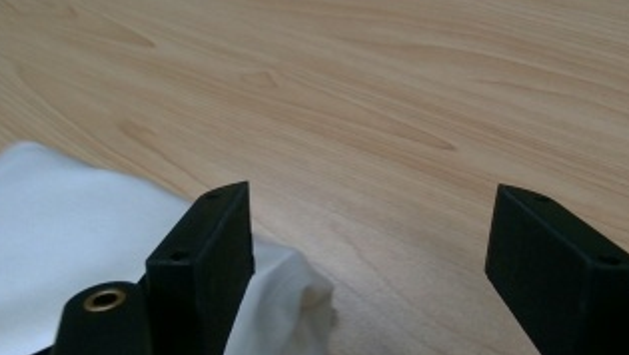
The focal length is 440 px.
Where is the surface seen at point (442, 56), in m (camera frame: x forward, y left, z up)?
(0.221, -0.066, 0.062)

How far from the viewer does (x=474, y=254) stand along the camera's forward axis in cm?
14.9

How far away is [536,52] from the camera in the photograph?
0.710ft

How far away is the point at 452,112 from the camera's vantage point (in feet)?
0.638

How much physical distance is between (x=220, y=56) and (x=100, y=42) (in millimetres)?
78

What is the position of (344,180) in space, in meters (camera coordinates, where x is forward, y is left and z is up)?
(0.175, -0.012, -0.001)

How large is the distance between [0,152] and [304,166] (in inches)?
5.63

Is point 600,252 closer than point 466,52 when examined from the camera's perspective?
Yes

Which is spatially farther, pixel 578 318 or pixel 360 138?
pixel 360 138

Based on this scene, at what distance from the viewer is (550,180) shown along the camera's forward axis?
16.6cm

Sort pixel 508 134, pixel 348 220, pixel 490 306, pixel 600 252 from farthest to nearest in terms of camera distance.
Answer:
pixel 508 134, pixel 348 220, pixel 490 306, pixel 600 252

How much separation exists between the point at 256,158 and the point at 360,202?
0.165ft

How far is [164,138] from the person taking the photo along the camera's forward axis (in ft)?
0.660

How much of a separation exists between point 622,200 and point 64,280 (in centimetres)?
19.8

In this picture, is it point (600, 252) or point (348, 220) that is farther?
point (348, 220)

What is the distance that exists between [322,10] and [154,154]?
0.133 metres

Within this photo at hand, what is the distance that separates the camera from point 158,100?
0.219 m

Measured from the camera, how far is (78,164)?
18.5cm

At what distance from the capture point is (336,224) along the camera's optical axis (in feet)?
0.534

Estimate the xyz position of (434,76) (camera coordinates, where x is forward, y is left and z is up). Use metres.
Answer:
(0.212, -0.059, 0.049)

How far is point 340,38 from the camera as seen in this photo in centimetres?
24.0

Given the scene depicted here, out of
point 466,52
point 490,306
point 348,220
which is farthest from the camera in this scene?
point 466,52

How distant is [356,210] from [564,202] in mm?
78
